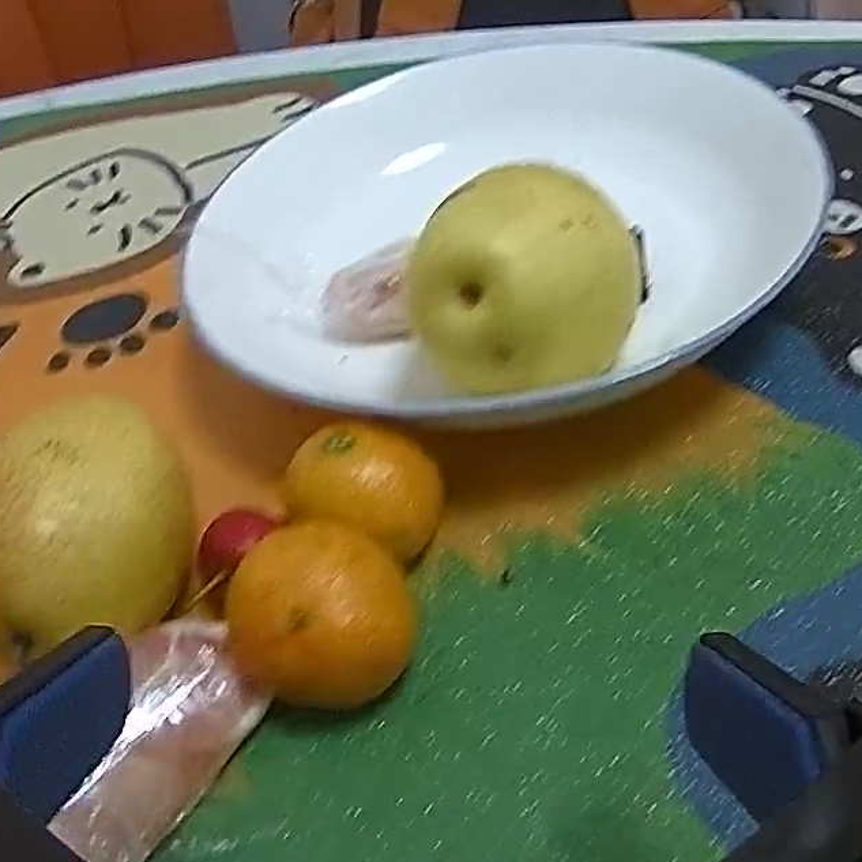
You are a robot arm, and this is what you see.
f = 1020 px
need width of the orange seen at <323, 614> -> Approx. 1.7 inches
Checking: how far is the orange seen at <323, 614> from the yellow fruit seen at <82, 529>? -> Approx. 2.4 inches
